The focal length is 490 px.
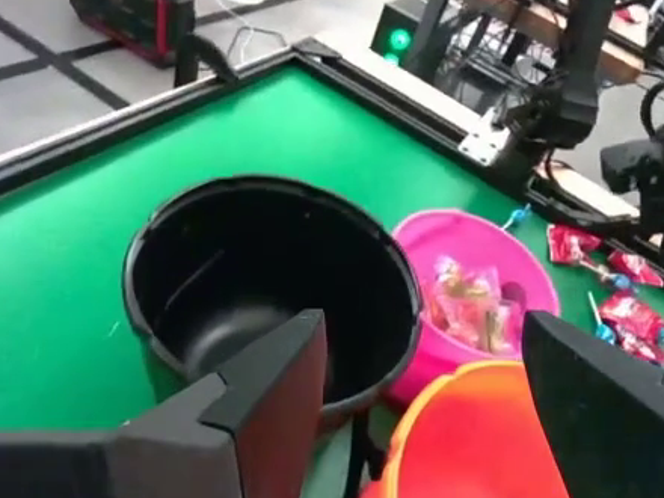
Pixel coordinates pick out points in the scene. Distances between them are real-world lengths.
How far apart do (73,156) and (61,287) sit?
0.499 ft

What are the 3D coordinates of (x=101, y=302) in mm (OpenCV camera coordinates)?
(-182, 43, 412)

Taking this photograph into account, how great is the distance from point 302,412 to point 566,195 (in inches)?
27.50

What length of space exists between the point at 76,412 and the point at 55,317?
82mm

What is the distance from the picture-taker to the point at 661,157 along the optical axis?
0.43 meters

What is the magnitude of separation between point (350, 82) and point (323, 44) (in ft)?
0.32

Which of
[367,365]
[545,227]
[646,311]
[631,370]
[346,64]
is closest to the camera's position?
[631,370]

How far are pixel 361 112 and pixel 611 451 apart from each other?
0.69m

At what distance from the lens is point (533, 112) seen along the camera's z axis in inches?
23.90

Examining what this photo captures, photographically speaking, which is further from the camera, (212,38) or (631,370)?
(212,38)

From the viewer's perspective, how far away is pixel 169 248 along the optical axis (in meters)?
0.33

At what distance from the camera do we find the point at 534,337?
3.80 inches

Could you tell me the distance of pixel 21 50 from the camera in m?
2.03

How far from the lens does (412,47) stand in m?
1.76

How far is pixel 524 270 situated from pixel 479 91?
2346 millimetres

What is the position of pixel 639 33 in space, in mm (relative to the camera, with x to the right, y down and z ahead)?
(1048, -737, 1555)

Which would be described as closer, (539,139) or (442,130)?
(539,139)

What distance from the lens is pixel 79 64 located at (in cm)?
207.3

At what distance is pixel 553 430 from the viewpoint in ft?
0.29

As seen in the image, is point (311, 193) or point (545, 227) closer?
point (311, 193)

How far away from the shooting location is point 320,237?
1.224ft

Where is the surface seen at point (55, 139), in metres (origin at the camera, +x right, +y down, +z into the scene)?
(-0.262, -0.104, 0.495)

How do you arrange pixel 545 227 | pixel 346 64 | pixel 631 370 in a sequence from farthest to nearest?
pixel 346 64 → pixel 545 227 → pixel 631 370
